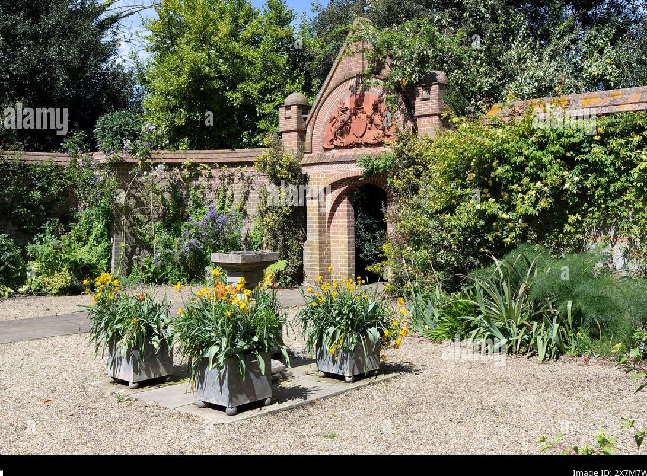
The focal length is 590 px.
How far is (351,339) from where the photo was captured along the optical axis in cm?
587

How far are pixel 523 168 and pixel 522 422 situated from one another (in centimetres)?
514

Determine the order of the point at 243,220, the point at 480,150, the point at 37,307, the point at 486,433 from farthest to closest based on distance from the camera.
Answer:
the point at 243,220 → the point at 37,307 → the point at 480,150 → the point at 486,433

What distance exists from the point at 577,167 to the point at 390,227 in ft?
14.1

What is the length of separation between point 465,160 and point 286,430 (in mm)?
6028

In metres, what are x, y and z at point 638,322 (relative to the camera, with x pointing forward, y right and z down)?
(6.63, 3.45, 0.93)

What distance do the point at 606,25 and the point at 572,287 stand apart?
1174 centimetres

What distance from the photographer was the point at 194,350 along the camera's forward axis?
508cm

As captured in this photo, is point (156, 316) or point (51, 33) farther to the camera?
point (51, 33)

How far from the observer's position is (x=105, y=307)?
590 cm

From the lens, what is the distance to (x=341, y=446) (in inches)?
165

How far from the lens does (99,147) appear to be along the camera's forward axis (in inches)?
564

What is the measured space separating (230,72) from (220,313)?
14.1 m

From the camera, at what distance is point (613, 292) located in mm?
6789

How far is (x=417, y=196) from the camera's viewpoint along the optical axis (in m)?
10.7

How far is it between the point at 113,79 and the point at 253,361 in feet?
61.3

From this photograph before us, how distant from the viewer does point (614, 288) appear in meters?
6.82

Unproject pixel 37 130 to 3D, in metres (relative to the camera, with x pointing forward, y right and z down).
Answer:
(19.53, -9.71, -3.66)

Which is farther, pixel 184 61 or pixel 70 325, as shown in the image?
pixel 184 61

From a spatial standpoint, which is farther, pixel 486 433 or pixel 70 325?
pixel 70 325

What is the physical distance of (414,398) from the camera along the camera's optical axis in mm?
5463

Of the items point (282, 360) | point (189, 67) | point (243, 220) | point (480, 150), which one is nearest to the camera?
point (282, 360)

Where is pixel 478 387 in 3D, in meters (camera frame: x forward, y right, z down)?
(5.78, 1.50, 1.44)
